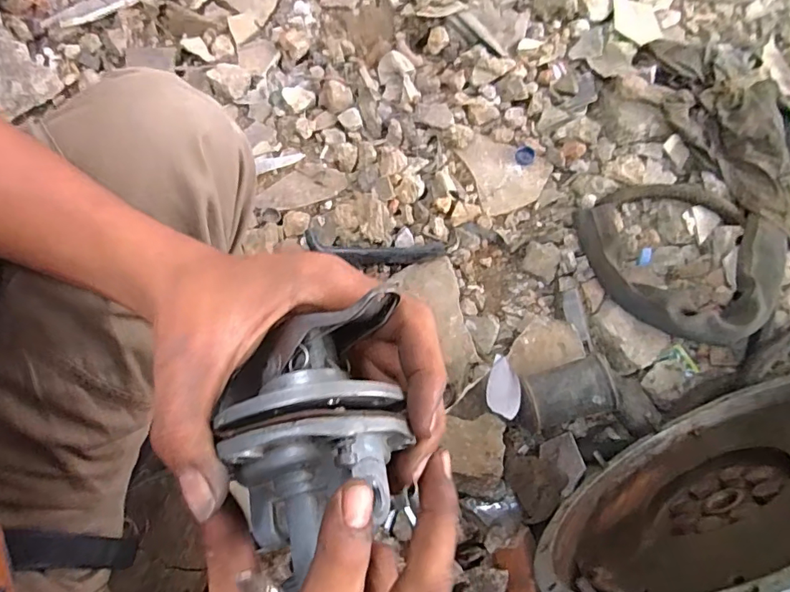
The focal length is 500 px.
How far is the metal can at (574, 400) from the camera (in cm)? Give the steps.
Endpoints: (519, 413), (614, 381)
Physical size ~ 13.9 cm
Apparent size = sqrt((614 - 519)**2 + (413 - 381)**2) = 100 px
Distance = focal length * physical size / apparent size = 500 * 13.9 / 100 = 69.5 cm
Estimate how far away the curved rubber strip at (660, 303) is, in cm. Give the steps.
Endpoints: (578, 242), (787, 242)
Physical size ~ 31.4 cm
Apparent size = 787 - 578 = 209 px
Distance = focal length * physical size / apparent size = 500 * 31.4 / 209 = 75.1 cm
